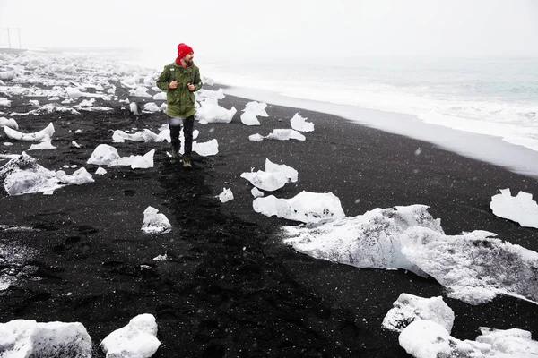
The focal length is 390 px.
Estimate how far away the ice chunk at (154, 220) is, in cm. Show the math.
Edge pixels: (140, 228), (171, 228)
Real size ≈ 25.9 cm
Size in the image = 171 − 140 = 31 px
Depth = focal length × real size ÷ size in the image = 390 × 25.9 ÷ 31 = 325.8 cm
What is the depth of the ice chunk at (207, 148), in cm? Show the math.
Edge pixels: (192, 150), (218, 146)
Real size ≈ 39.3 cm
Size in the image = √((218 − 192)² + (150 − 146)²) = 26 px
Depth = focal length × real size ÷ size in the image = 390 × 39.3 ÷ 26 = 589.5 cm
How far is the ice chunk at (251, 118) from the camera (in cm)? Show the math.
Edge pixels: (240, 119), (258, 119)
Real size ≈ 36.9 cm
Size in the image = 258 − 240 = 18 px
Depth = focal length × real size ÷ size in the image = 390 × 36.9 ÷ 18 = 799.5 cm
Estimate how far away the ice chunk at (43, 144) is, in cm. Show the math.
Edge pixels: (28, 149), (56, 147)
Real size ≈ 37.8 cm
Size in the image = √((56 − 28)² + (149 − 147)²) = 28 px
Depth = focal length × real size ÷ size in the image = 390 × 37.8 ÷ 28 = 526.5 cm
